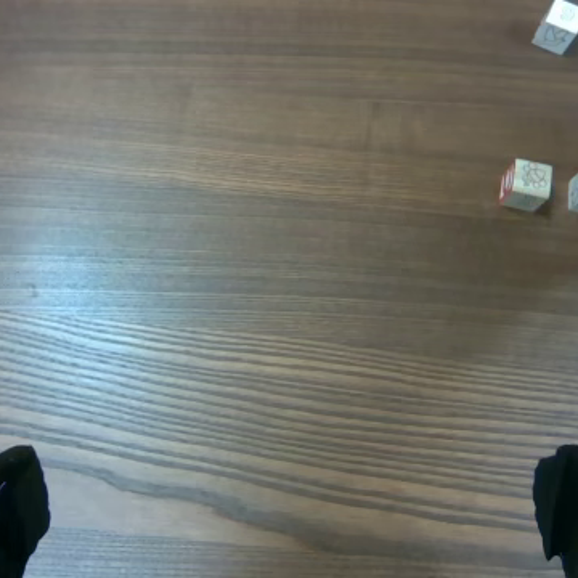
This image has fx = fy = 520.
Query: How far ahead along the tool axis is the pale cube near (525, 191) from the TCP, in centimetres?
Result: About 33.1 cm, forward only.
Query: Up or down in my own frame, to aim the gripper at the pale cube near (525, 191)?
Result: It's down in the gripper's frame.
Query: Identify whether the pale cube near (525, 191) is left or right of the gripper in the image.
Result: Looks like right.
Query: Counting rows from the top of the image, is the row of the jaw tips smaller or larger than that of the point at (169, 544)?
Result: The row number is smaller for the jaw tips.
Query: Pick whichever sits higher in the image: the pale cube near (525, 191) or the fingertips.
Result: The pale cube near (525, 191) is higher in the image.
